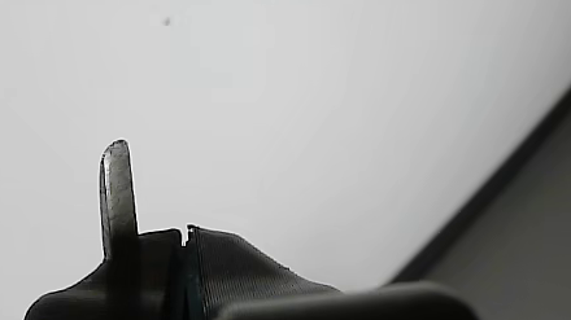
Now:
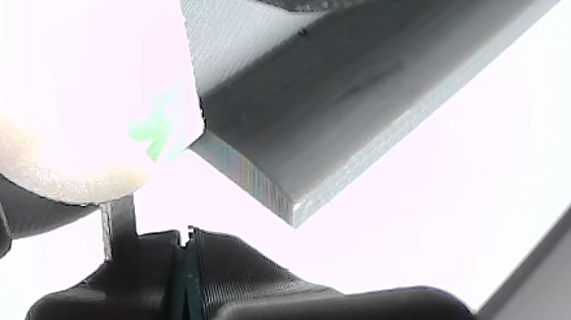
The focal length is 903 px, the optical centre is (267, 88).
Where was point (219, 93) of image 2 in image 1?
out of view
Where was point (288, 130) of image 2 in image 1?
out of view
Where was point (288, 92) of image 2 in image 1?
out of view
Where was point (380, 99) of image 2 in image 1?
out of view
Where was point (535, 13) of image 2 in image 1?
out of view
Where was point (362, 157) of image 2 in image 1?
out of view
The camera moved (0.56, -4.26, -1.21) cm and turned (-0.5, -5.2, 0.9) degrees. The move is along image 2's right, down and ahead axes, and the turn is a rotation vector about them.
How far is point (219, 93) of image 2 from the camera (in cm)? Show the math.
Same point in image 1: out of view, so can't triangulate
Estimated depth ≈ 12.8 cm
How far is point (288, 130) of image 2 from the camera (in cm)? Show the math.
Same point in image 1: out of view, so can't triangulate
Estimated depth ≈ 12.4 cm
